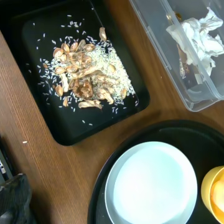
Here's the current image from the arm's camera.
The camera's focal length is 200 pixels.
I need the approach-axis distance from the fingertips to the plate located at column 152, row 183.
22.7 centimeters ahead.
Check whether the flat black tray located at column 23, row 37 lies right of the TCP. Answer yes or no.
No.
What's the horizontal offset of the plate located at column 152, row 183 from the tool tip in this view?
4.4 centimeters to the right to line up with the plate located at column 152, row 183.
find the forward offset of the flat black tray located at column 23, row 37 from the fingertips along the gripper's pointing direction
31.9 centimeters ahead.
